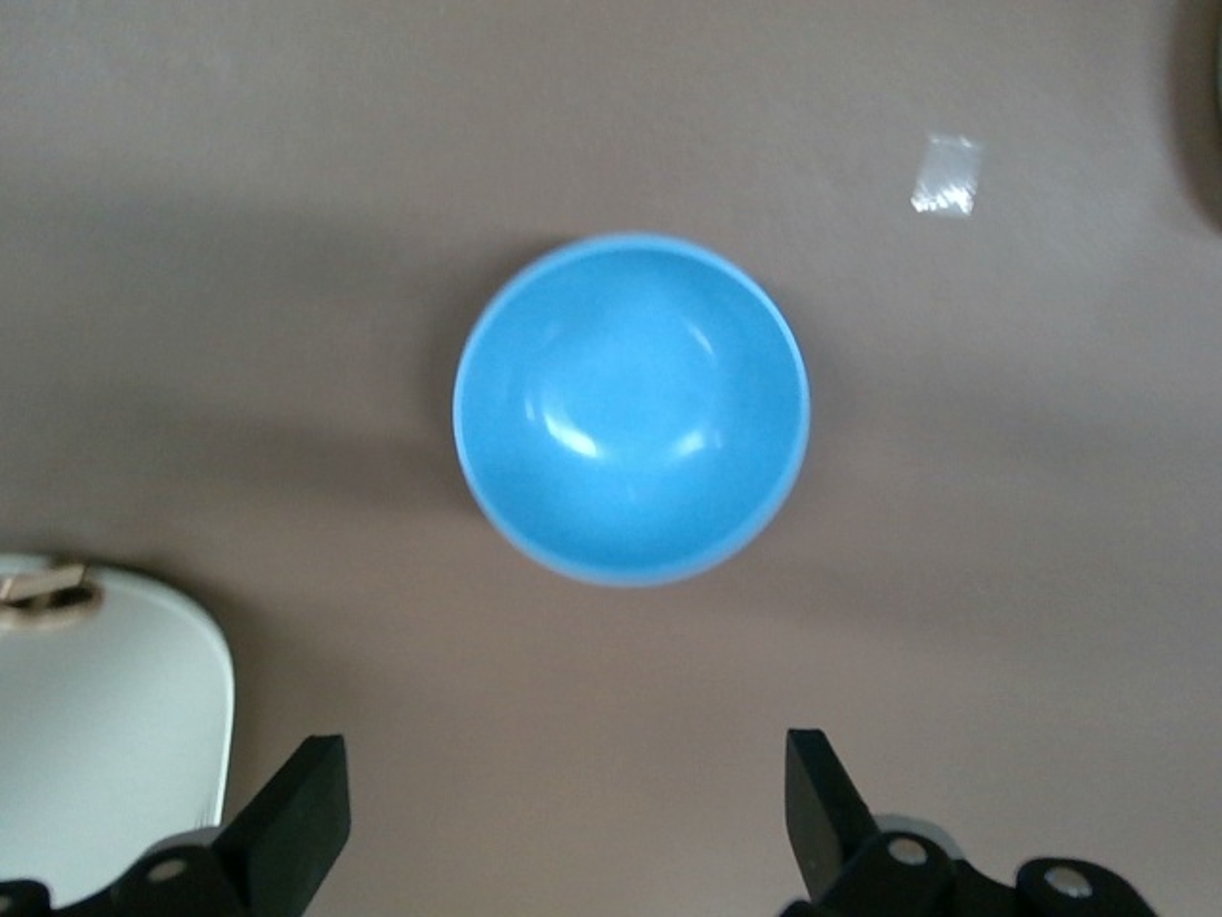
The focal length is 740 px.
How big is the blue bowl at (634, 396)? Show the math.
Physical span ≈ 13.5 cm
Opposite edges: (453, 410), (808, 410)
Span in pixels = 808 - 453 = 355 px
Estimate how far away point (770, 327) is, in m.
0.279
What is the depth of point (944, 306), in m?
0.331
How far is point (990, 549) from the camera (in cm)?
37.1
